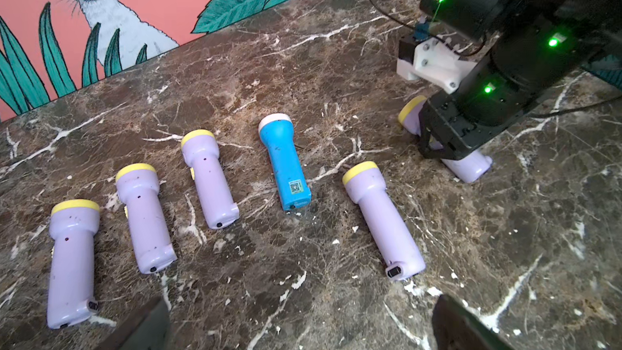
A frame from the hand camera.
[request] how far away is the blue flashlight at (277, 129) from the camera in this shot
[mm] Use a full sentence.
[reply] The distance between the lens and the blue flashlight at (277, 129) is 352 mm.
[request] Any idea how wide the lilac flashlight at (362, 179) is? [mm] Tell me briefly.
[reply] The lilac flashlight at (362, 179) is roughly 35 mm across.
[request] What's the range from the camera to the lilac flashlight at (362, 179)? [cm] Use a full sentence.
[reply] The range from the camera to the lilac flashlight at (362, 179) is 31.0 cm.
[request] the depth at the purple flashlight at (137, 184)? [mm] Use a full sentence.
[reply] The z-distance from the camera to the purple flashlight at (137, 184) is 323 mm.
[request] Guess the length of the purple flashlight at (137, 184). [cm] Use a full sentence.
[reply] Lengthwise, the purple flashlight at (137, 184) comes in at around 12.5 cm.
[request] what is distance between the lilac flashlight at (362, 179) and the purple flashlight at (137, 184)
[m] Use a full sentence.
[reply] The real-world distance between the lilac flashlight at (362, 179) and the purple flashlight at (137, 184) is approximately 0.265 m.
